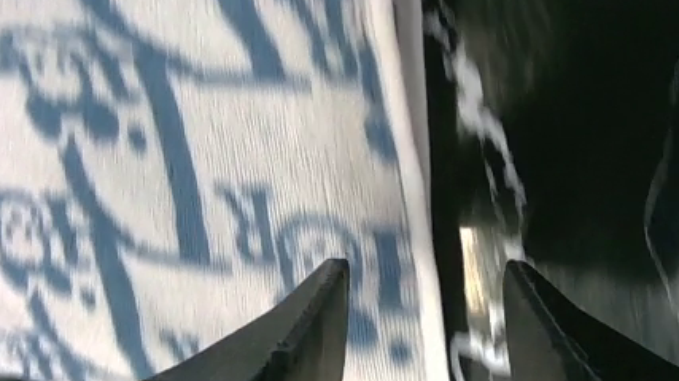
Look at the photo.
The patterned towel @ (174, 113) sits 3.2 in from the gripper's fingertips.
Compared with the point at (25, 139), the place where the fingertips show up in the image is lower.
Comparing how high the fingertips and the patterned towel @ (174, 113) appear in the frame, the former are lower.
